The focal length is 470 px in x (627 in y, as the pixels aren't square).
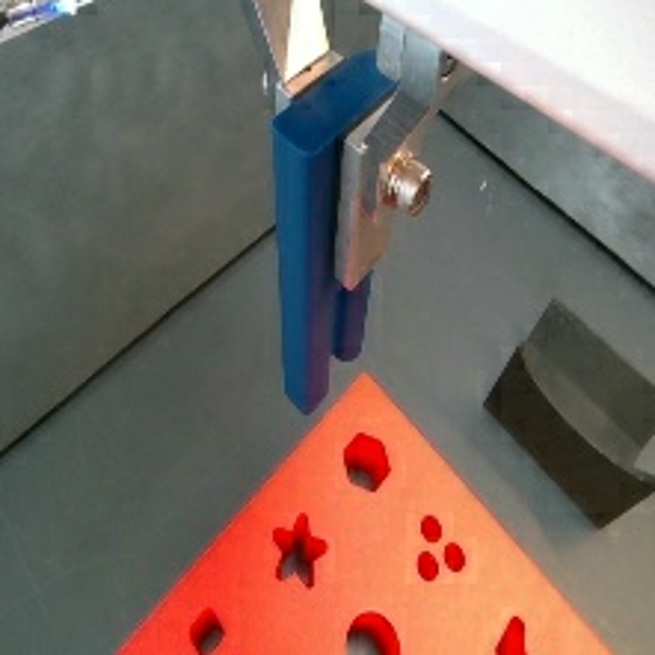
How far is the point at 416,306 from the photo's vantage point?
0.481m

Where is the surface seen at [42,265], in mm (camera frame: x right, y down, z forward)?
(-234, -38, 368)

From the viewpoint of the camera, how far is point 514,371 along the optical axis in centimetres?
39.1

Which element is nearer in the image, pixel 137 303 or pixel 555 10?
pixel 555 10

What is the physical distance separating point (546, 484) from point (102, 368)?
1.315 feet

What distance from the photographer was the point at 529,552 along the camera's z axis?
382 mm

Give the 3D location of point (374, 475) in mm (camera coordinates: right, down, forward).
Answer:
(37, 88, 371)

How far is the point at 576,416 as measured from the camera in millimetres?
437

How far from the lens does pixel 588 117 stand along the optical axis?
69 millimetres

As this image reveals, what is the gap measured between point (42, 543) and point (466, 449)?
0.351 m

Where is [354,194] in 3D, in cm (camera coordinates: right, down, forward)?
(0.7, -2.6, 12.2)

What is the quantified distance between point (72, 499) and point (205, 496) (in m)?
0.106

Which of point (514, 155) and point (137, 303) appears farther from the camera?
point (514, 155)

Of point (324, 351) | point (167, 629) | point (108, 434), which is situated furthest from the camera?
point (108, 434)

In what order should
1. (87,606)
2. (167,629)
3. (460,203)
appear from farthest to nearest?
(460,203)
(87,606)
(167,629)

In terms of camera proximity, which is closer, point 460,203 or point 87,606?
point 87,606

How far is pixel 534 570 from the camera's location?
325 mm

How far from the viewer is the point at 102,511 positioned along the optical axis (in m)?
0.357

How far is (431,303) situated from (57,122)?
0.365 meters

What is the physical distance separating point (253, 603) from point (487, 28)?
0.949ft

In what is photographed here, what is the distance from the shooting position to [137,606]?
33.1 cm

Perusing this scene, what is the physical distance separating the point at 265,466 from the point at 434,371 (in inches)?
6.86

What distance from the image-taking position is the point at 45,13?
0.542 m
